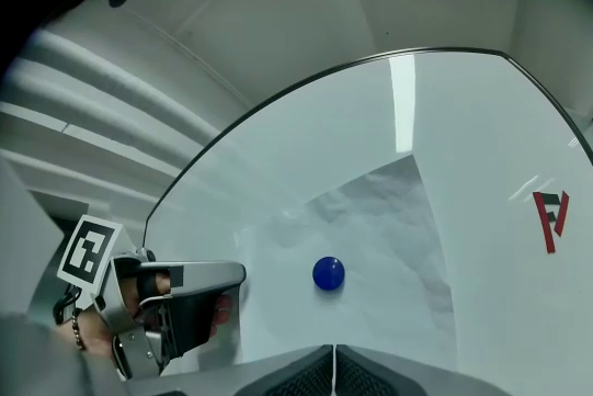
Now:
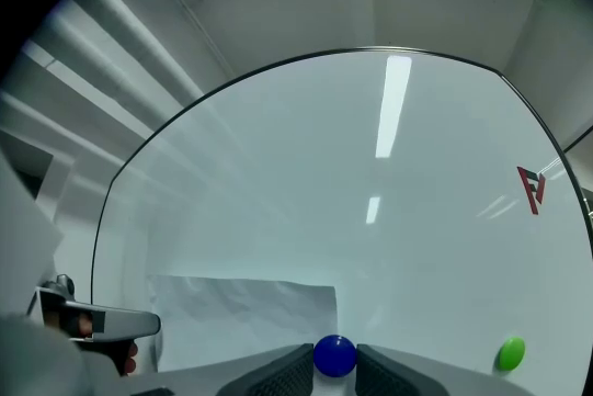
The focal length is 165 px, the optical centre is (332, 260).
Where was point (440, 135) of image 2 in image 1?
[437, 174]
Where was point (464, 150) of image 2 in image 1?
[466, 189]
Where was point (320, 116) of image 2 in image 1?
[313, 172]
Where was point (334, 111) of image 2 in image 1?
[325, 163]
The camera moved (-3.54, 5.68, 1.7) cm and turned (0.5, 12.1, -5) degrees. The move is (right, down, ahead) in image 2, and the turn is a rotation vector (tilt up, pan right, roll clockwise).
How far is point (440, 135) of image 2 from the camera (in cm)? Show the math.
In image 1: (437, 174)
Lens distortion: too large to triangulate
Depth by eye ~ 12.4 cm
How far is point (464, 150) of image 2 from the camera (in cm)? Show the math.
In image 1: (466, 189)
Lens distortion: too large to triangulate
Depth by eye ~ 11.9 cm
